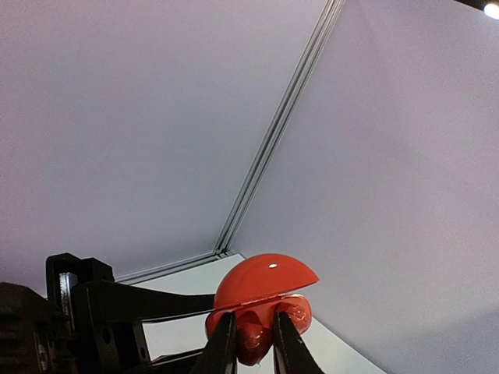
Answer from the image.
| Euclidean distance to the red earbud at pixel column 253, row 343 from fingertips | 1.1 cm |
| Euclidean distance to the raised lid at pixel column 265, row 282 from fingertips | 1.8 cm |
